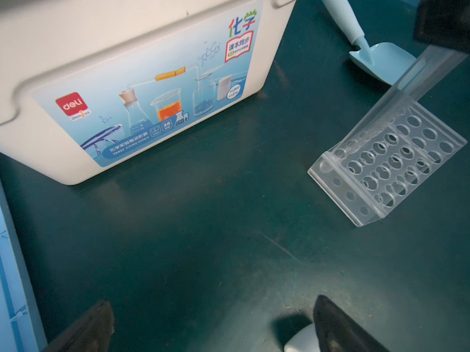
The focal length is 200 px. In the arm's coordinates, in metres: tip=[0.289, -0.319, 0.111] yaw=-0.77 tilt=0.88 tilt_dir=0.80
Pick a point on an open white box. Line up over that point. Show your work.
Open white box: at (113, 53)
Going straight down, the gripper lands at: (209, 296)
Gap right in the image: about -0.057 m
Gap up in the image: about 0.129 m
Image right, in the arm's axes = (cos(yaw), sin(yaw)) = (cos(-0.77), sin(-0.77)) = (0.718, -0.696)
Image up, in the arm's axes = (-sin(yaw), cos(yaw)) = (0.696, 0.718)
Move = gap right * image right + gap up * image up = -0.057 * (0.718, -0.696) + 0.129 * (0.696, 0.718) = (0.049, 0.132) m
New position = tip + move = (0.289, -0.319) + (0.049, 0.132) = (0.338, -0.187) m
Length of the move = sqrt(0.049^2 + 0.132^2) = 0.141 m
Lined up before the move (within 0.02 m)? 0.141 >= 0.02, so no
